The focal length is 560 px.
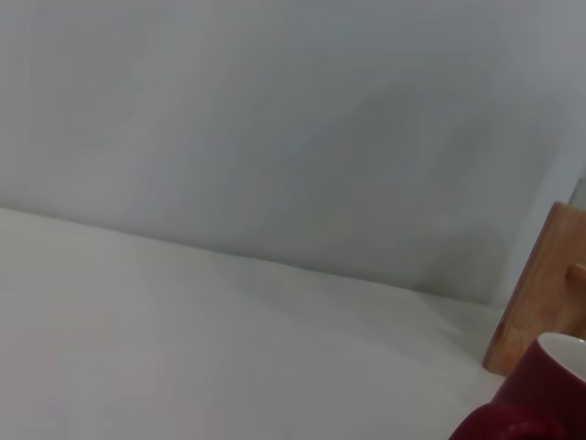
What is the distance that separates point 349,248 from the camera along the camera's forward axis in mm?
558

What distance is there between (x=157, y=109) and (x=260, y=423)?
0.272 metres

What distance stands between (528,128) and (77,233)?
1.480ft

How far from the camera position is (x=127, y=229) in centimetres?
46.9

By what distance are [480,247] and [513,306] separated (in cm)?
19.8

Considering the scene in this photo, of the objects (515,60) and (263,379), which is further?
(515,60)

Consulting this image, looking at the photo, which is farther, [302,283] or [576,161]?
[576,161]

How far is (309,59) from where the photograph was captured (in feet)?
1.552

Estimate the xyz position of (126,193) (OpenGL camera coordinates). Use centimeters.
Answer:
(-13.1, 2.3, -45.9)

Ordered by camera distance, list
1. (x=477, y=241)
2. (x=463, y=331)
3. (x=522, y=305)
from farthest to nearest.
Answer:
(x=477, y=241) → (x=463, y=331) → (x=522, y=305)

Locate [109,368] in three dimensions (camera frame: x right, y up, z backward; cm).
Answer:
(-8.5, -7.0, -27.0)

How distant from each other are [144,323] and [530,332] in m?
0.291

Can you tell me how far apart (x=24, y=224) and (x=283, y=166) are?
21.5cm

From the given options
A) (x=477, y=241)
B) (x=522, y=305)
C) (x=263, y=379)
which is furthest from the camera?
(x=477, y=241)

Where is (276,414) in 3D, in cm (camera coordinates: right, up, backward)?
(-0.5, -9.5, -27.8)

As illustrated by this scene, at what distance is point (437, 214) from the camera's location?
1.909ft

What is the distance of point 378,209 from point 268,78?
0.175 meters

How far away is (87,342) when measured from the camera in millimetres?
285

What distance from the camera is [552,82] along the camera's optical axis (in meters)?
0.573

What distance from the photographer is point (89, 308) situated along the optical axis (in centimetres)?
31.9

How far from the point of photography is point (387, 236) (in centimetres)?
56.9

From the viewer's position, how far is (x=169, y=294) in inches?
14.66
